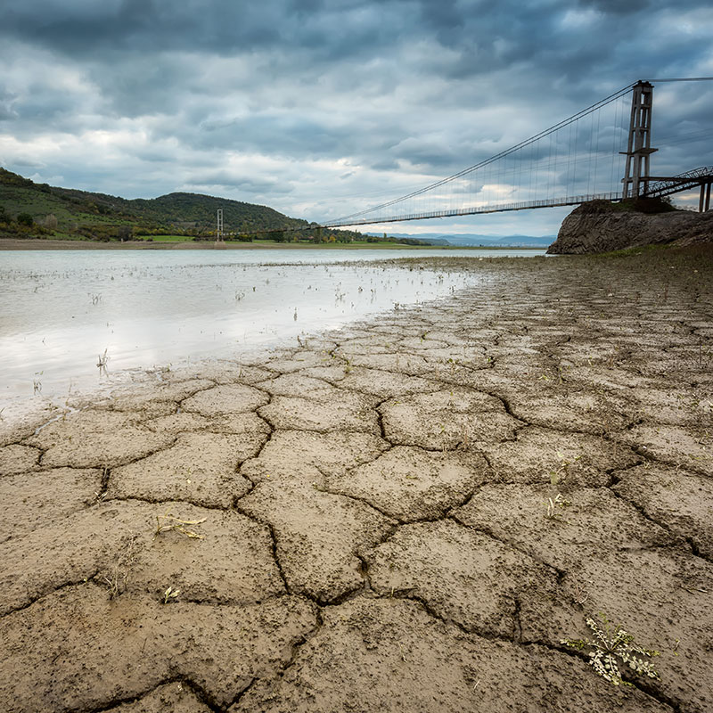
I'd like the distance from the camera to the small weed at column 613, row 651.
Maybe 0.748 m.
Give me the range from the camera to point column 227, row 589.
0.867 m, roughly.
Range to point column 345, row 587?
About 0.871 m from the camera.
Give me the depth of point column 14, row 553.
About 0.943 m.
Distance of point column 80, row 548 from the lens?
Roughly 0.953 m from the viewpoint.
